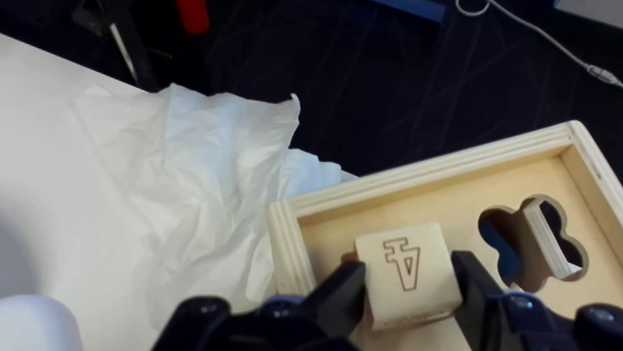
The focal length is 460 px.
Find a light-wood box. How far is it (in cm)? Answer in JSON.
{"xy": [547, 162], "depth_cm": 20.1}
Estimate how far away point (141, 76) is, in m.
0.375
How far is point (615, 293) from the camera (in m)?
0.182
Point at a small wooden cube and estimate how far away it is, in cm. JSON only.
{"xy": [412, 285], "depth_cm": 16.0}
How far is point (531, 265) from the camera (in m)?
0.193
